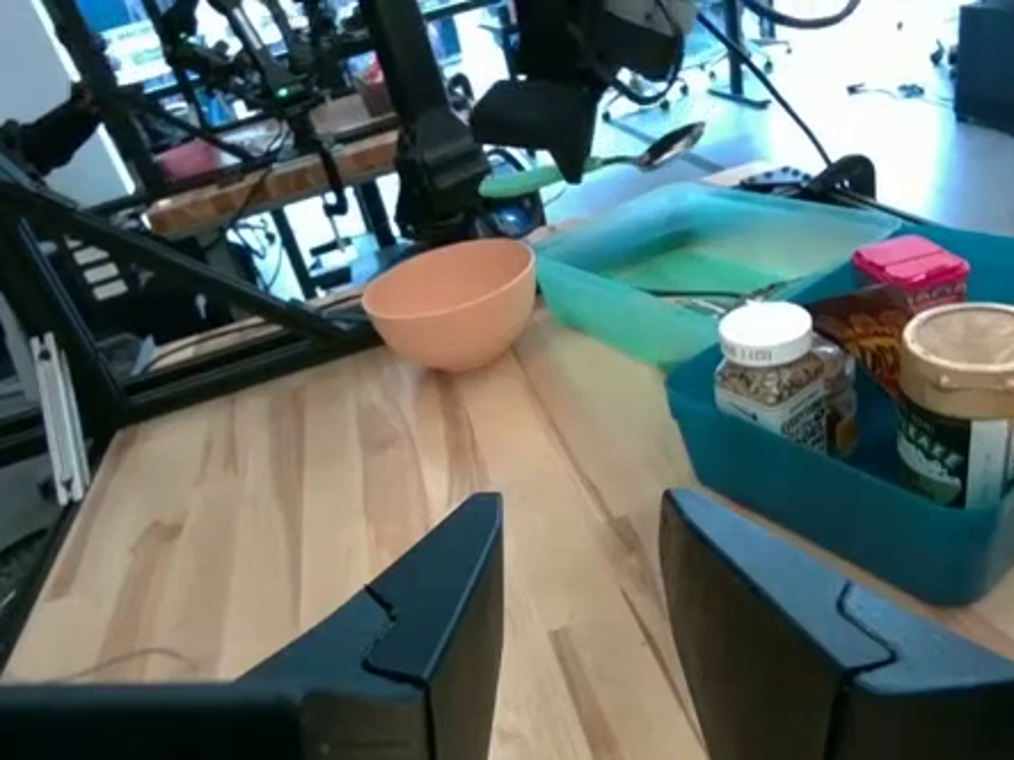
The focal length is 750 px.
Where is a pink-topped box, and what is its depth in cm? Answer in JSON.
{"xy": [914, 268], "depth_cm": 43.2}
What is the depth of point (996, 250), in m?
0.477
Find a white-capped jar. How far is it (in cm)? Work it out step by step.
Position in the image: (765, 374)
Edge pixels: (770, 303), (770, 429)
Size in the image = 429 - 303 = 126 px
True size ≈ 6.4 cm
Distance from the camera = focal length × true size / size in the image = 750 × 6.4 / 126 = 38.1 cm
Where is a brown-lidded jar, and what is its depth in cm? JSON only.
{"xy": [978, 399], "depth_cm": 29.9}
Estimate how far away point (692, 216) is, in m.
0.737
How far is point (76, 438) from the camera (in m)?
0.634
